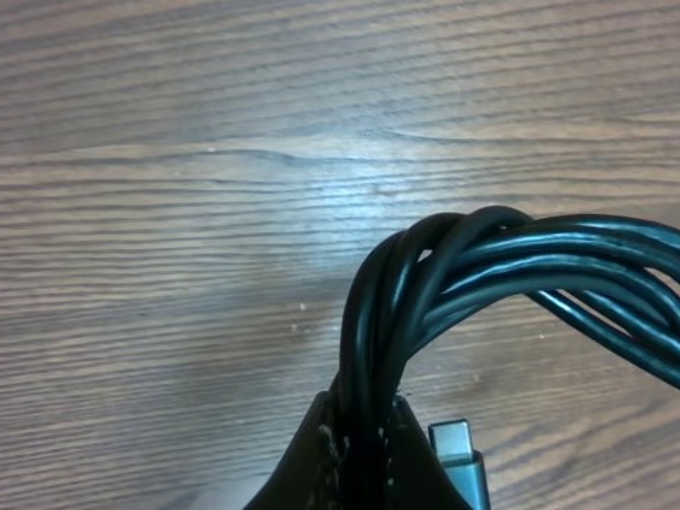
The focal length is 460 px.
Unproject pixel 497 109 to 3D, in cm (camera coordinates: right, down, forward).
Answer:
(8.6, -7.9, 24.5)

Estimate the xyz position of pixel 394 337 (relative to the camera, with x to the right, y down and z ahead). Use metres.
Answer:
(0.011, 0.016, 0.089)

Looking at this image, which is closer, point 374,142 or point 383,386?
point 383,386

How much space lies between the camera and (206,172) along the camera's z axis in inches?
8.95

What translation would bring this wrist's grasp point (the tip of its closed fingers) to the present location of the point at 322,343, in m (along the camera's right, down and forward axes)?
(-0.014, 0.010, 0.135)

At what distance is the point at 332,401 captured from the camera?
89 millimetres

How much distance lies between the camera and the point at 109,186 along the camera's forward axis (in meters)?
0.222

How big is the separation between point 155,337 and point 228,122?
0.358ft

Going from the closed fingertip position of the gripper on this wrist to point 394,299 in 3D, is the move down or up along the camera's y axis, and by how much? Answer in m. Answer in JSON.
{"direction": "up", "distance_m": 0.025}

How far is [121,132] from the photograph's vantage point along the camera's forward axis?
0.734ft

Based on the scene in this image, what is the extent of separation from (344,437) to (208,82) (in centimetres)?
19.8

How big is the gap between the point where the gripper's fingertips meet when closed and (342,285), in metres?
0.139

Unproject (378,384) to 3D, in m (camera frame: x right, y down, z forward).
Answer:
(0.007, 0.024, 0.086)

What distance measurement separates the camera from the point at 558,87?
250 millimetres

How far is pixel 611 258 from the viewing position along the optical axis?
9.3 centimetres

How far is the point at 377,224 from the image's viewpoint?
236 mm

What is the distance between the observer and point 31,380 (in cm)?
21.5

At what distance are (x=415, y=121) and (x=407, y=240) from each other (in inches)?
6.47

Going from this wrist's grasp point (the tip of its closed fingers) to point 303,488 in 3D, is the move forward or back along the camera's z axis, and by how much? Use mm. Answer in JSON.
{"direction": "back", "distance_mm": 36}

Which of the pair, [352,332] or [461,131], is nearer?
[352,332]

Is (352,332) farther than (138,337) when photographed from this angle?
No

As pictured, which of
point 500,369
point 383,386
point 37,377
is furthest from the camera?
point 500,369

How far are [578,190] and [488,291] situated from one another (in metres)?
0.193

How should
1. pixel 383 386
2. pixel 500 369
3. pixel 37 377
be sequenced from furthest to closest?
pixel 500 369
pixel 37 377
pixel 383 386

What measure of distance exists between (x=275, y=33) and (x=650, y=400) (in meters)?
0.286

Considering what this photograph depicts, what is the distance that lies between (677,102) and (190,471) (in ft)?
1.098

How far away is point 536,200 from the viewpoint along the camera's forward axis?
0.246 m
